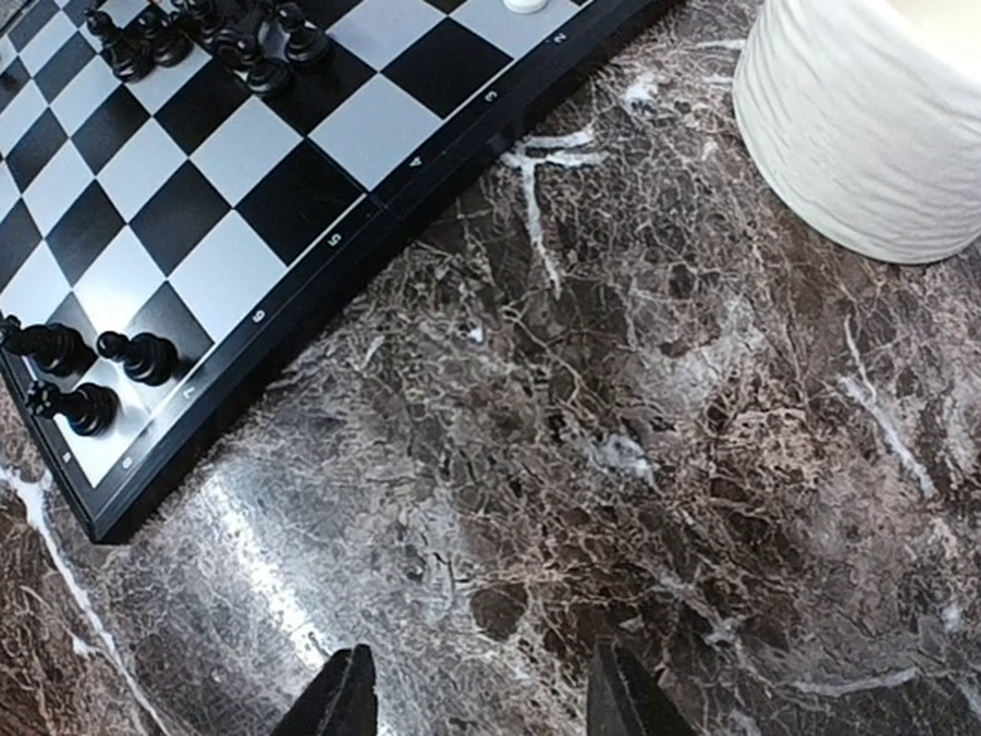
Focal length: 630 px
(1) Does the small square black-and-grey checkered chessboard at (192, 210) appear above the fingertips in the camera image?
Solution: Yep.
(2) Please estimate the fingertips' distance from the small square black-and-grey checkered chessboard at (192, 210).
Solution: The gap is 169 mm.
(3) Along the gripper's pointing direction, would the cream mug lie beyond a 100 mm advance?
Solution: nope
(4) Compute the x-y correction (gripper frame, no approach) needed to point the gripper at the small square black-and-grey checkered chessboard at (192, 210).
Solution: Move the gripper 96 mm to the left and 49 mm up.
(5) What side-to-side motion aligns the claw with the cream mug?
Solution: Just about 92 mm to the right.
